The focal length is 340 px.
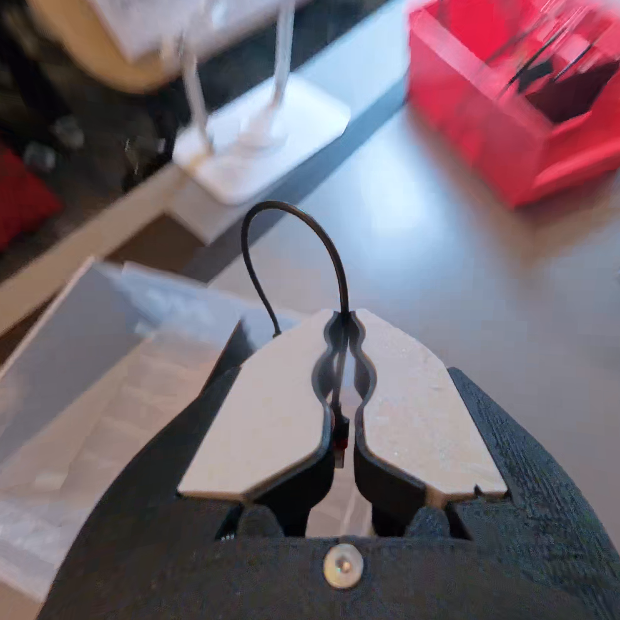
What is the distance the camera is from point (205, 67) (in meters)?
1.961

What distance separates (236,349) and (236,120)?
40.1cm

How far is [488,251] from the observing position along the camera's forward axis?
382 millimetres

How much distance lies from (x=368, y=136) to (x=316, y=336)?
47.6 centimetres

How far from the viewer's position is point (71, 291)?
31.0 centimetres

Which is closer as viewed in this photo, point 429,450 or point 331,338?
point 429,450

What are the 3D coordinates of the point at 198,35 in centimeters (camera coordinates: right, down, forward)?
(-9.8, -25.1, 34.6)

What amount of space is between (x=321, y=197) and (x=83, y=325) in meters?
0.303

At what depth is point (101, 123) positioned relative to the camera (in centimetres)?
187.3

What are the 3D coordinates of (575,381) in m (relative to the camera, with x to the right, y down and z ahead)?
(0.263, 0.070, 0.299)

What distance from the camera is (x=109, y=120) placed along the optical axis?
187.1cm

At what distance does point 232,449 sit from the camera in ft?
0.236

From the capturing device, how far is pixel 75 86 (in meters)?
2.055

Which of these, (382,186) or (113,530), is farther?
(382,186)

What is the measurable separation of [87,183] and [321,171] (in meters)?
1.599

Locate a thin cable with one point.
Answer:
(332, 248)

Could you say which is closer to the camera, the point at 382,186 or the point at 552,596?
the point at 552,596

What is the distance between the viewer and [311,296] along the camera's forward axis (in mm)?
391
